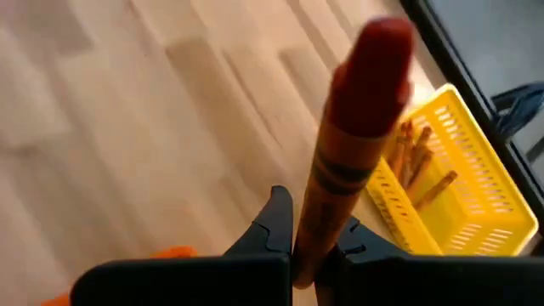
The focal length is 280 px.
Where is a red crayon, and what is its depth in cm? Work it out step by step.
Location: (361, 127)
Edges: (316, 143), (377, 161)
Size in pixels = sqrt((377 - 316)**2 + (161 - 143)**2) = 64 px
True size ~ 1.0 cm
Distance = focal length * true size / size in pixels = 280 * 1.0 / 64 = 4.4 cm
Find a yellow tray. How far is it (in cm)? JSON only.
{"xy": [455, 200], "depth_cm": 28.9}
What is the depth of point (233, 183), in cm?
22.7
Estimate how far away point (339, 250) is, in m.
0.063
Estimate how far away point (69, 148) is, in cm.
19.4
